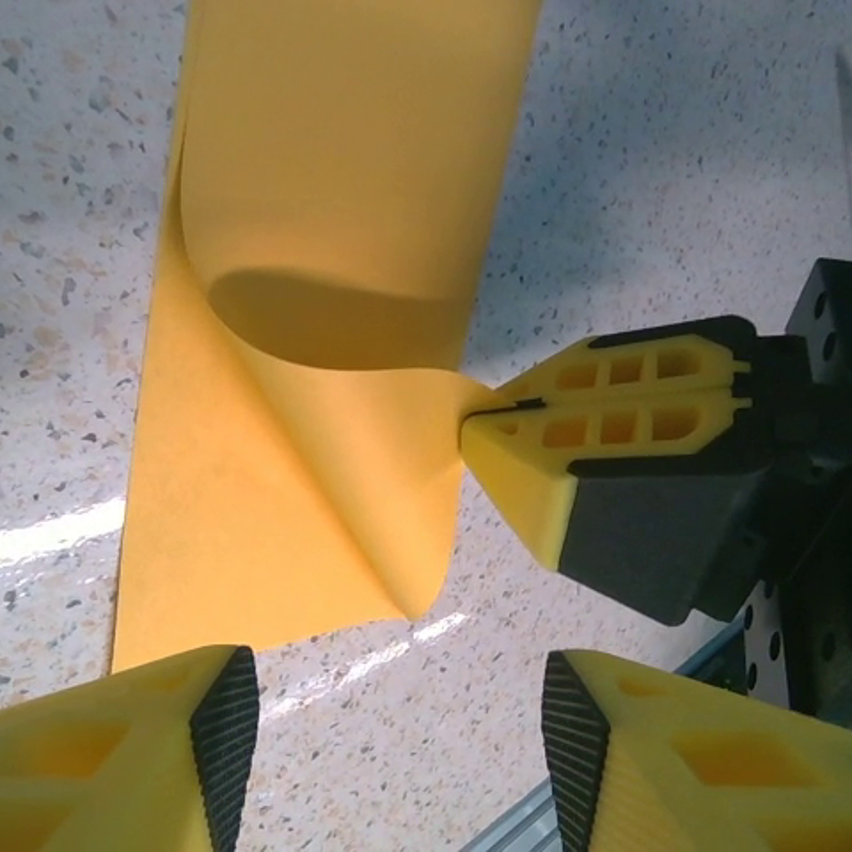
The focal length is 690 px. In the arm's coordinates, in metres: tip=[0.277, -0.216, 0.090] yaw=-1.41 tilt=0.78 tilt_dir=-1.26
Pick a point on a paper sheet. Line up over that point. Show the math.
Paper sheet: pixel (345, 125)
Where the gripper would land: (140, 486)
Error right in the picture ≈ 0.057 m
Error up in the picture ≈ 0.073 m
Picture right, in the arm's axes = (cos(yaw), sin(yaw)) = (cos(-1.41), sin(-1.41)) = (0.160, -0.987)
Picture up, in the arm's axes = (-sin(yaw), cos(yaw)) = (0.987, 0.160)
Move = error right × picture right + error up × picture up = 0.057 × (0.160, -0.987) + 0.073 × (0.987, 0.160) = (0.081, -0.045) m
Target = tip + move = (0.277, -0.216) + (0.081, -0.045) = (0.358, -0.261) m
Distance to move = √(0.081² + (-0.045)²) = 0.093 m
Lined up to begin with (within 0.02 m)? 0.093 ≥ 0.02, so no
